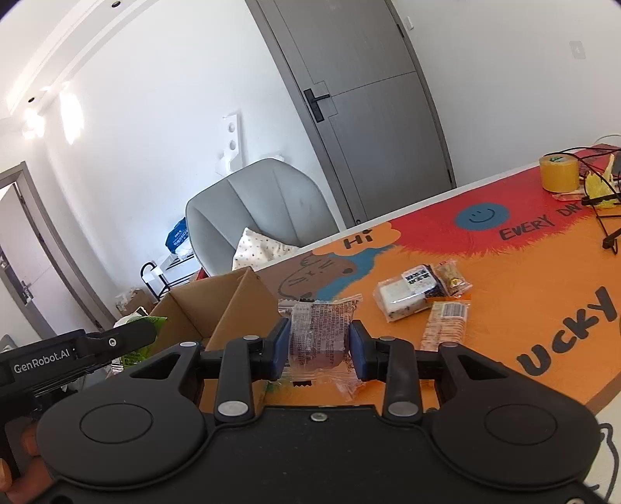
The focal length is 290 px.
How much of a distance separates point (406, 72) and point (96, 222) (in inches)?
107.59

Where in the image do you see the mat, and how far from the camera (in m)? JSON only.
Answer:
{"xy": [524, 279], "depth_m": 0.267}

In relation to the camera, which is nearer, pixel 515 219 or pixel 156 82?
pixel 515 219

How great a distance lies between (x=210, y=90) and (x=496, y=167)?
178.0 cm

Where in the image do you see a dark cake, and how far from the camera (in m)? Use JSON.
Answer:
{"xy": [318, 333], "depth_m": 0.132}

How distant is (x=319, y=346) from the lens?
0.421 ft

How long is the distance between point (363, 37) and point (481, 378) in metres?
1.994

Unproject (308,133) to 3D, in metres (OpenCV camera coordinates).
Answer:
(-0.069, -0.786, 1.749)

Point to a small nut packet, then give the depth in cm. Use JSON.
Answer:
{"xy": [450, 277], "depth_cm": 30.2}

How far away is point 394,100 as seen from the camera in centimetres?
164.4

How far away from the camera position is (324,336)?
131mm

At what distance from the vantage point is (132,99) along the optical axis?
1.563m

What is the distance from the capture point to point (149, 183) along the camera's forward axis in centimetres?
187.6

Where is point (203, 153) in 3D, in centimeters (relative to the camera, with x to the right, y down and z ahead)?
(-79.1, -70.2, 179.4)

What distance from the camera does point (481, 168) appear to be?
4.551 feet

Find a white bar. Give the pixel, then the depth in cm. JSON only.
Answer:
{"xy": [408, 295], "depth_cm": 29.9}

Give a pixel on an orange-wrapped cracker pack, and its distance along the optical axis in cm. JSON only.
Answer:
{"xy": [446, 320], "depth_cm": 24.7}

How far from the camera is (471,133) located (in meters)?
1.332

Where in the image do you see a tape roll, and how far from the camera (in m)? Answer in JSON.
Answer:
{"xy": [559, 173], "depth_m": 0.341}

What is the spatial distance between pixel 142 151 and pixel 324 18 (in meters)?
1.573

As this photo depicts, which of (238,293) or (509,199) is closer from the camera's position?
(238,293)

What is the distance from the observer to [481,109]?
110.4 cm
